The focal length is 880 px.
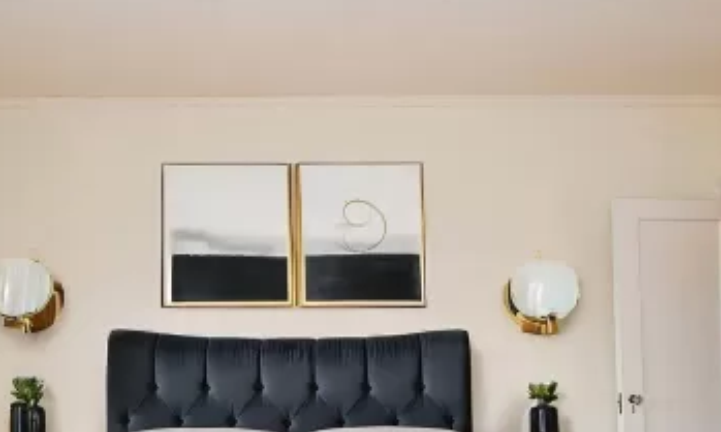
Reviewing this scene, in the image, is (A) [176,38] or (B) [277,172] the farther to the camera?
(B) [277,172]

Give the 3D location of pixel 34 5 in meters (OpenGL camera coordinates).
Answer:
(-1.30, 0.83, -3.49)

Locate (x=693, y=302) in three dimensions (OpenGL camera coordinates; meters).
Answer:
(1.80, -0.48, -4.86)

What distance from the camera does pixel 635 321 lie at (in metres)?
4.74

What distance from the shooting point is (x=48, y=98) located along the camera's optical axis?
4962 mm

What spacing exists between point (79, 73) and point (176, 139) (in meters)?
0.71

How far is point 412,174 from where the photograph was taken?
5.04 metres

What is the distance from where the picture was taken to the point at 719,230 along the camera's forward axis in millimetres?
4977

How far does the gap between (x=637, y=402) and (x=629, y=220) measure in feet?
3.17

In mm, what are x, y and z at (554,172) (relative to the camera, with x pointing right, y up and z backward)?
(1101, 239, -5131)

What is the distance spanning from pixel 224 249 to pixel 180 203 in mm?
355

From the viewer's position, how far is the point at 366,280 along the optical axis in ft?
16.2

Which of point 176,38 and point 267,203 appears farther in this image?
point 267,203

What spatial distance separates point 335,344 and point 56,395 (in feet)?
5.24

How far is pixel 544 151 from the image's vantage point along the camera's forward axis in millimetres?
5137

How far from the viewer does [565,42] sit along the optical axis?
4120mm

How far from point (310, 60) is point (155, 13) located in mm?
928

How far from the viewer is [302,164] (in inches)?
197

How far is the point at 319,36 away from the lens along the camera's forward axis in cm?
394

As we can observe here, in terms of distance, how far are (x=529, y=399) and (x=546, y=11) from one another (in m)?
2.22

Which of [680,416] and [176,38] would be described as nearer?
[176,38]
